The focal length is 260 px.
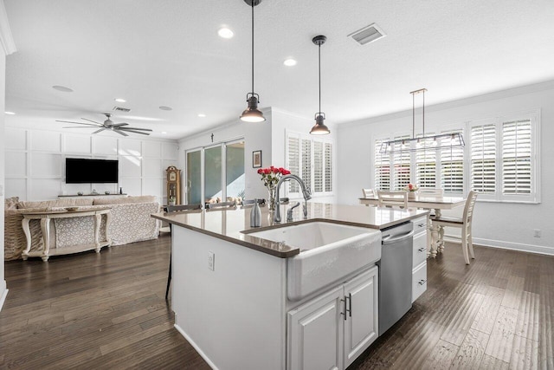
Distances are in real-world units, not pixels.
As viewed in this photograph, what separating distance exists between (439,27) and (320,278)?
2.68m

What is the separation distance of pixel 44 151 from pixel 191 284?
25.2 ft

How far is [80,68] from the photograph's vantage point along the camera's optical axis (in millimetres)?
3293

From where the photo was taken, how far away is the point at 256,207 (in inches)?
69.2

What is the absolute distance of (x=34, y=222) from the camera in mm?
3895

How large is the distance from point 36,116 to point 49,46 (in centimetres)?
404

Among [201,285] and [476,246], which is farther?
[476,246]

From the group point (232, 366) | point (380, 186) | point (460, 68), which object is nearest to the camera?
point (232, 366)

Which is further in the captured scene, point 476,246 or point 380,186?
point 380,186

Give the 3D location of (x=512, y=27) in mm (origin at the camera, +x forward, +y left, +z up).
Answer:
(2465, -2275, 1520)

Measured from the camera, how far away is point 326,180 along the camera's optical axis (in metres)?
6.28

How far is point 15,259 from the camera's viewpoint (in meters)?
3.84

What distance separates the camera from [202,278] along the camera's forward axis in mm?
1680

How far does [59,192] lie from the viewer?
23.0 feet

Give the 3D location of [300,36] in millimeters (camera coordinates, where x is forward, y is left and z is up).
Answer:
(2605, -243, 1509)

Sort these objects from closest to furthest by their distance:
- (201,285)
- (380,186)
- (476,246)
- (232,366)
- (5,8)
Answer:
(232,366) → (201,285) → (5,8) → (476,246) → (380,186)

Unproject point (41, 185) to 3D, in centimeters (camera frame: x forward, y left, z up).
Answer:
(679, 625, -2)

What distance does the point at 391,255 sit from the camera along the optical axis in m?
1.85

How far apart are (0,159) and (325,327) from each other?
3236 mm

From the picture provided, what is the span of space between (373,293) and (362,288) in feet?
0.60

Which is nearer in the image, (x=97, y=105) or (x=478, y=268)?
(x=478, y=268)

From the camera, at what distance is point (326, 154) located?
6297 mm

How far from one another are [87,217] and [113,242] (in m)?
0.61
